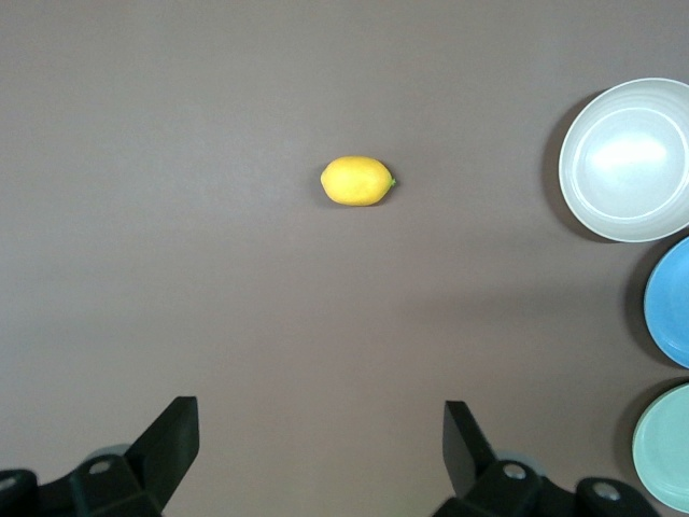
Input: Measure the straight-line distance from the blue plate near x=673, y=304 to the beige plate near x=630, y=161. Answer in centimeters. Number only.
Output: 19.9
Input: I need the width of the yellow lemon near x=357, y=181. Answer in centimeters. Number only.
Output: 6.1
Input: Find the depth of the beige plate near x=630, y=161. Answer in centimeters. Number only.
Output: 52.5
